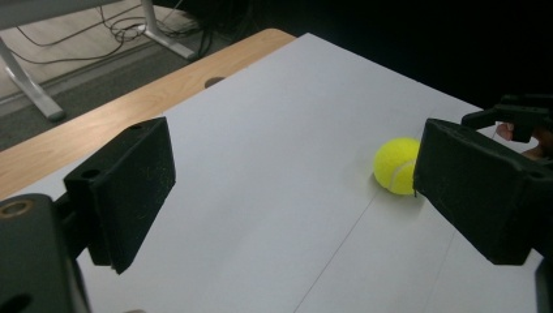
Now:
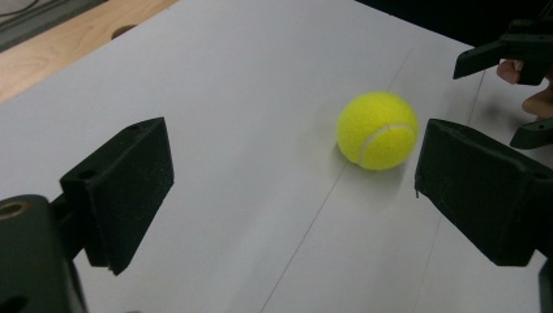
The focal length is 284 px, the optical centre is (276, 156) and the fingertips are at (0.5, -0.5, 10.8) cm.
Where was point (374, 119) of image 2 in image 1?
[402, 155]
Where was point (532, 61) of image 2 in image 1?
[521, 125]
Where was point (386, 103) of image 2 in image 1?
[412, 145]
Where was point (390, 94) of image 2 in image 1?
[416, 140]
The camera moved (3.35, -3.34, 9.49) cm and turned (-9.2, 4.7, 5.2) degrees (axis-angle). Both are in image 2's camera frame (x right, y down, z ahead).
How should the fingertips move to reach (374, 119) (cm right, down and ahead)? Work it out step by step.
In image 1: (402, 155)
Lens distortion: small
Corrected for the turn = (402, 155) rotated by (9.2, -4.7, -5.2) degrees = (374, 100)
Disparity in y = 100 − 119 = -19 px
Pixels from centre = 100 − 156 = -56 px
Depth = (focal length × move down − pixels from centre × move ahead) ÷ disparity = (284 × (-3.34) − (-56) × 9.49) ÷ (-19) = (-948.56 − (-531.44)) ÷ (-19) = -417.12 ÷ (-19) = 22.0 cm
Right of the camera = (x − centre x) × depth ÷ focal length = (374 − 276) × 22.0 ÷ 284 = 7.6 cm
Down from the camera = (y − centre y) × depth ÷ focal length = (119 − 156) × 22.0 ÷ 284 = -2.9 cm
From the fingertips = (right, down, depth) − fingertips = (7.6, -2.9, 22.0) − (0.5, -0.5, 10.8) = (7.1, -2.4, 11.2) cm
Would the fingertips close on that exact spot? no
